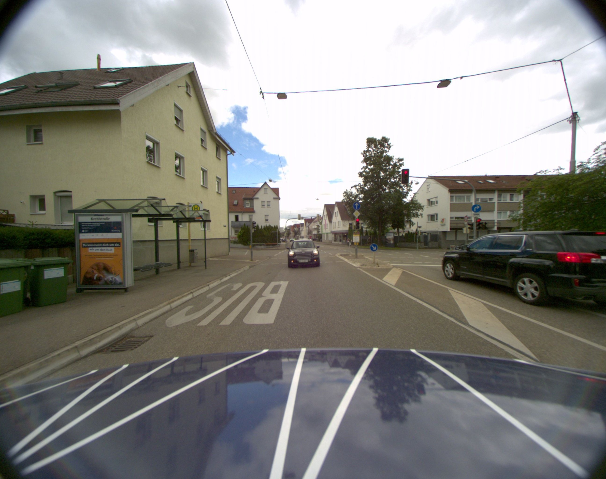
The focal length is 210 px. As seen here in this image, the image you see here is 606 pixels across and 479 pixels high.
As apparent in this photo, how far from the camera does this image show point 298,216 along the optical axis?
38.1m

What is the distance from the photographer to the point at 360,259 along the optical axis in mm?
16253

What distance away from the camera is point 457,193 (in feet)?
114

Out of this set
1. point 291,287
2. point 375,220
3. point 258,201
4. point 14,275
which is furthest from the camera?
point 258,201

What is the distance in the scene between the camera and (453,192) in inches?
1371

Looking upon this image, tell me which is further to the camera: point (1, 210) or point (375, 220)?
point (375, 220)

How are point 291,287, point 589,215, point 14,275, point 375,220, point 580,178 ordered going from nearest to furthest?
point 14,275 < point 291,287 < point 580,178 < point 589,215 < point 375,220

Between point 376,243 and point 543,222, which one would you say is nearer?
point 543,222

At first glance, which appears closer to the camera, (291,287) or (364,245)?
(291,287)

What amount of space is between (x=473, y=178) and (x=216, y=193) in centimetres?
4448

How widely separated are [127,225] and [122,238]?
41 cm

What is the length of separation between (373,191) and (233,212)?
2651 centimetres

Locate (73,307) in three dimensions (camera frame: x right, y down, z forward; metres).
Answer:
(-5.54, 1.58, 5.10)

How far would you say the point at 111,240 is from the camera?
5636 mm

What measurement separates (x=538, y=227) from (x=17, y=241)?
20.7 m

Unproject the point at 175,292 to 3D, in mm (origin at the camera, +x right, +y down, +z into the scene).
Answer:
(-3921, 1536, 6498)

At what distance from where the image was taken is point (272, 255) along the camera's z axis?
22.1 m

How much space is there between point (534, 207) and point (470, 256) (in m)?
10.2

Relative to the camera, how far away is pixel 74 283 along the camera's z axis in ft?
18.6

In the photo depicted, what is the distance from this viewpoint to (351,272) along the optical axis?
10.4m

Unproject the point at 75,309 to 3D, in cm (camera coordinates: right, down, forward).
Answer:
(-538, 158, 500)

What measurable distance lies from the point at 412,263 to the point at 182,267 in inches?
569

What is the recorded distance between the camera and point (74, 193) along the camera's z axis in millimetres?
9197
